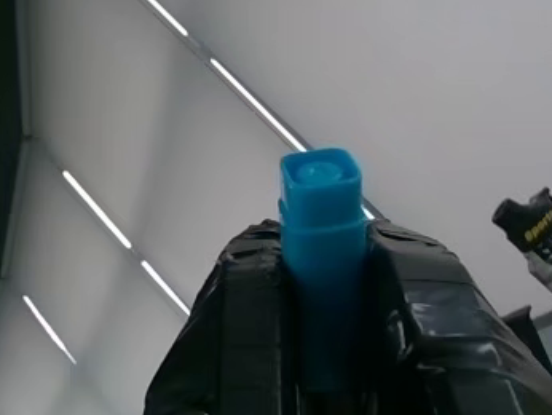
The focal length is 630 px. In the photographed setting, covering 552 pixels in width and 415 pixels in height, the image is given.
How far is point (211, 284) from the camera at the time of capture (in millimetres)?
82

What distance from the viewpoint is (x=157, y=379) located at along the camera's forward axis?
67mm

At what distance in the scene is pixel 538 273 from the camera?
2.255 ft

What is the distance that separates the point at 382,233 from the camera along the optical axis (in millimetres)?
86

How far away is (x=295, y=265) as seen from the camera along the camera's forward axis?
0.267 ft

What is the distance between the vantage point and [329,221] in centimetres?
7.8

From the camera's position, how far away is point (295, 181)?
78 millimetres
